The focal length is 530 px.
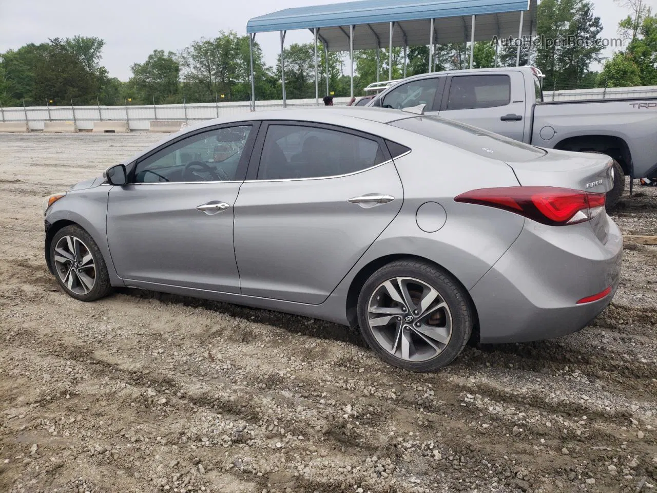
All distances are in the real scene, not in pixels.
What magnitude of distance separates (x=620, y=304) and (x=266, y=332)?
114 inches

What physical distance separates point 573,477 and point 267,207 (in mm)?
2358

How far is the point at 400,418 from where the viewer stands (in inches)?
113

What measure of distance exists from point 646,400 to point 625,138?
516cm

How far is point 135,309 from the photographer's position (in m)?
4.54

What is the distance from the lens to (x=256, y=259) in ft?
12.2

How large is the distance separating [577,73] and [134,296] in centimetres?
5698

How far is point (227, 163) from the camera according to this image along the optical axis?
3.94 metres

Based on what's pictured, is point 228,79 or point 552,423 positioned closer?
point 552,423

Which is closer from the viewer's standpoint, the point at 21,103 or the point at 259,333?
the point at 259,333

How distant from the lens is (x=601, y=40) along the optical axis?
5512 centimetres

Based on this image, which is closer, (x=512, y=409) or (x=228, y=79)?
(x=512, y=409)

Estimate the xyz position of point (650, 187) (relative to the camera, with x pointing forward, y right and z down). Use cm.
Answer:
(997, 605, -111)

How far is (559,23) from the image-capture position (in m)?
69.5

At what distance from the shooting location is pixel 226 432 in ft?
9.11

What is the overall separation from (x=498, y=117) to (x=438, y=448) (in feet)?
21.2

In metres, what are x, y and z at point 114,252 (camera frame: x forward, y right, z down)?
(4.41, -1.78, 0.05)

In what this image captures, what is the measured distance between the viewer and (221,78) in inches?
3056

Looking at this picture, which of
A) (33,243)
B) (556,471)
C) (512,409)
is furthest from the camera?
(33,243)

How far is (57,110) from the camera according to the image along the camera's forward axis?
3975cm

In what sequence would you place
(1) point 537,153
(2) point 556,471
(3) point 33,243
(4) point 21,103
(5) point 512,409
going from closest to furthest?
(2) point 556,471 < (5) point 512,409 < (1) point 537,153 < (3) point 33,243 < (4) point 21,103

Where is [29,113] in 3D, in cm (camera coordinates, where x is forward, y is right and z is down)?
(4138, -2336, -1035)

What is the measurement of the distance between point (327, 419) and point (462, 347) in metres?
0.90
